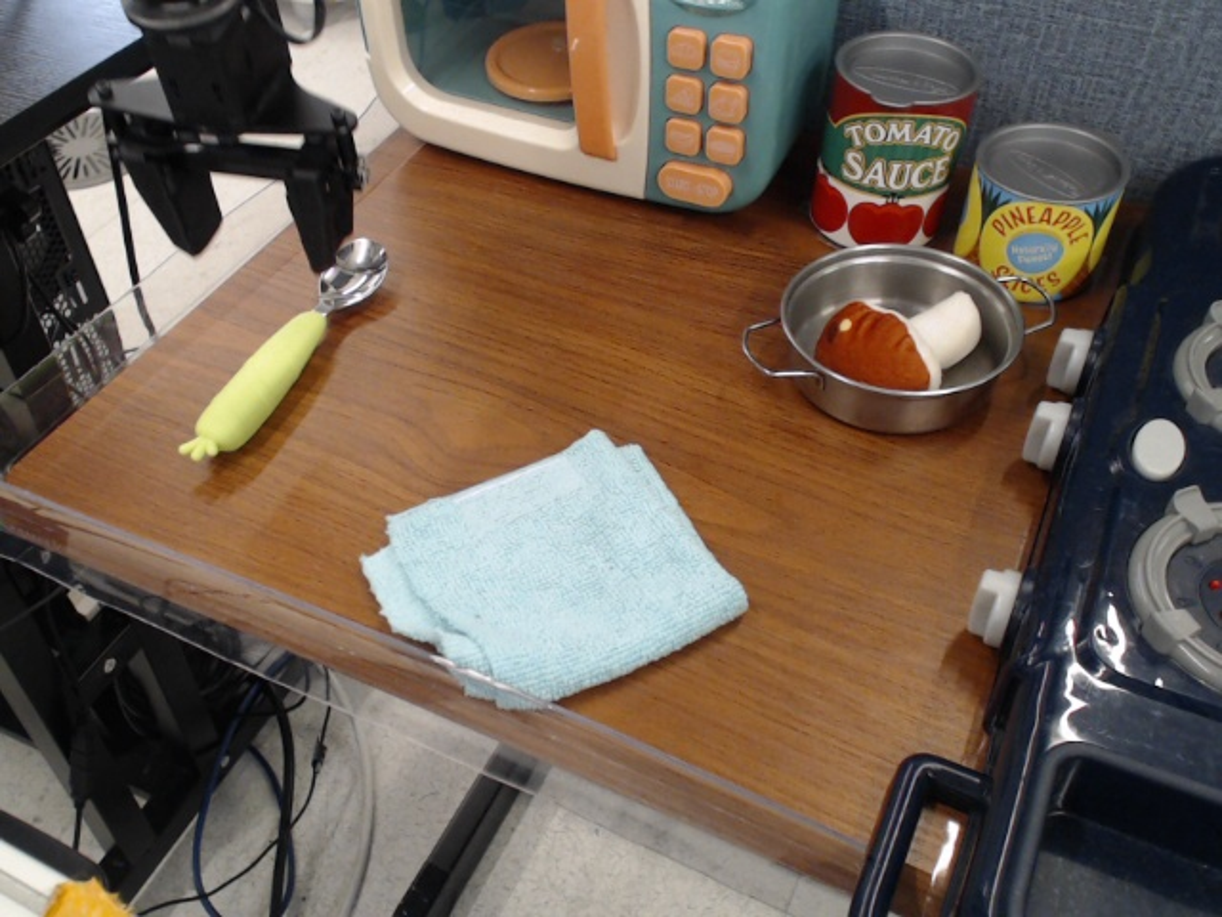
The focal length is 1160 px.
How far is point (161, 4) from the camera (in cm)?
38.3
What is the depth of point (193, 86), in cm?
40.7
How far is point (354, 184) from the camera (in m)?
0.433
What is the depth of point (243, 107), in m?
0.414
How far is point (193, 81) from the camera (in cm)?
40.5
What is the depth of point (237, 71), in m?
0.406
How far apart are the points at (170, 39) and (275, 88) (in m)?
0.046
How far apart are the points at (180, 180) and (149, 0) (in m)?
0.086
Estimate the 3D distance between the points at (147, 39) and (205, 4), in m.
0.028
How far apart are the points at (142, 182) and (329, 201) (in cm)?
7.5
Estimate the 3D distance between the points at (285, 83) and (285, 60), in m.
0.011
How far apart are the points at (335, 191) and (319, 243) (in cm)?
2.2
